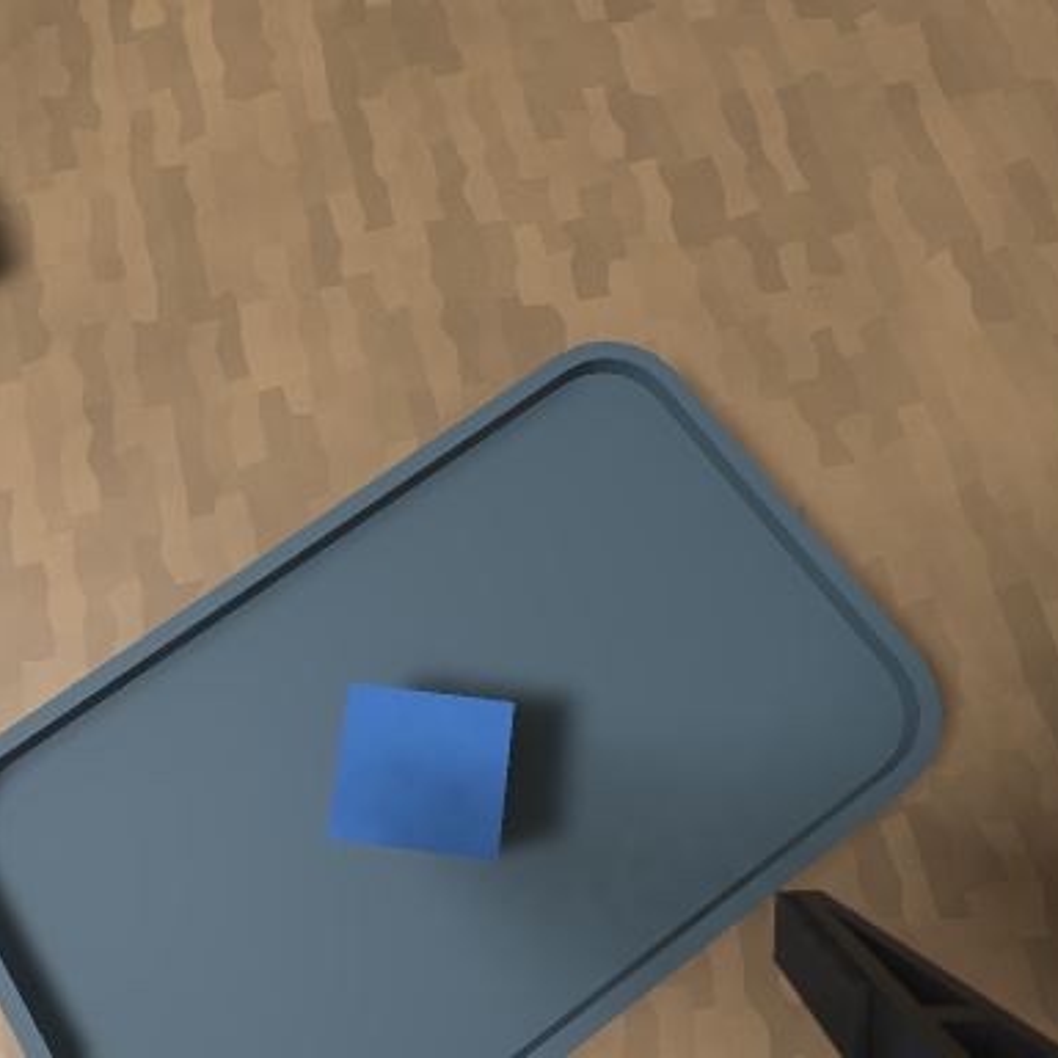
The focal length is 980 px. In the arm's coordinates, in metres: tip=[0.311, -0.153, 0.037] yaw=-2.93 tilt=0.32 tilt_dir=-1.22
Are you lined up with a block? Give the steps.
Block: at (422, 772)
Going straight down, the gripper lands at: (420, 860)
Error right in the picture ≈ 0.002 m
Error up in the picture ≈ 0.021 m
Picture right, in the arm's axes = (cos(yaw), sin(yaw)) = (cos(-2.93), sin(-2.93)) = (-0.978, -0.210)
Picture up, in the arm's axes = (-sin(yaw), cos(yaw)) = (0.210, -0.978)
Move = error right * picture right + error up * picture up = 0.002 * (-0.978, -0.210) + 0.021 * (0.210, -0.978) = (0.002, -0.021) m
Target = tip + move = (0.311, -0.153) + (0.002, -0.021) = (0.313, -0.174) m
Distance to move = sqrt(0.002^2 + (-0.021)^2) = 0.021 m
Lined up (within 0.02 m)? 0.021 >= 0.02, so no
